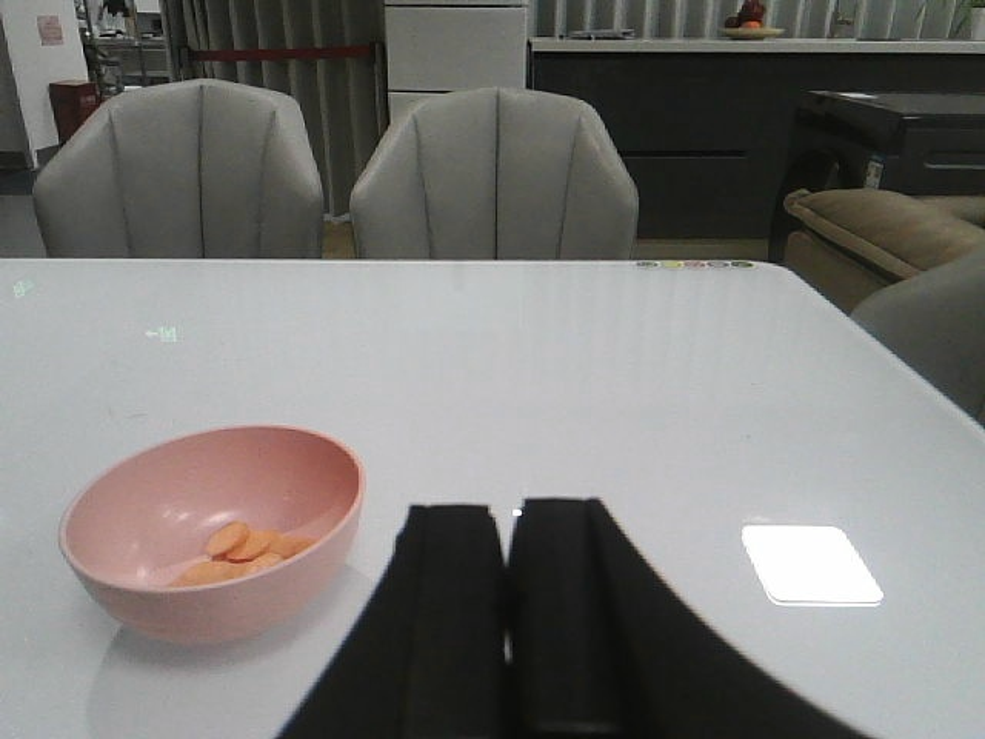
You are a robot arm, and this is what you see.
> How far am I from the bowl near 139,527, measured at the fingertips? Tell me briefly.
Estimated at 12.8 in.
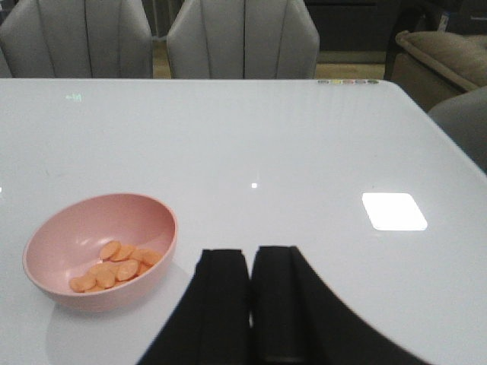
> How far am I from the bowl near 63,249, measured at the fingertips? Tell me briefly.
Estimated at 12.5 in.
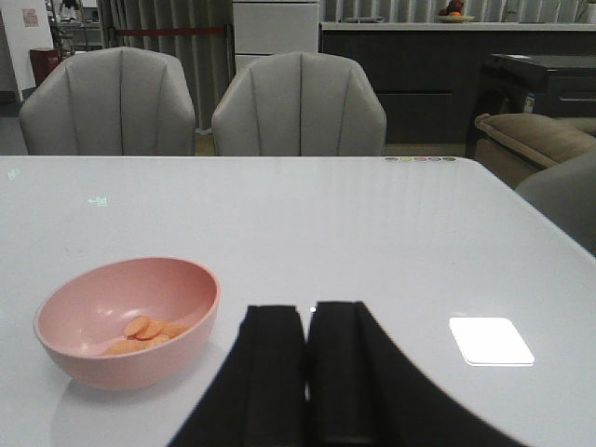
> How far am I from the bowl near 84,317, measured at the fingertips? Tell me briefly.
Estimated at 12.8 in.
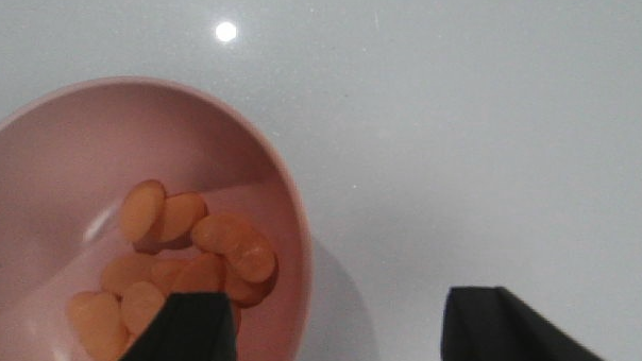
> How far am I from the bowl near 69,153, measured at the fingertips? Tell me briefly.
Estimated at 5.4 in.
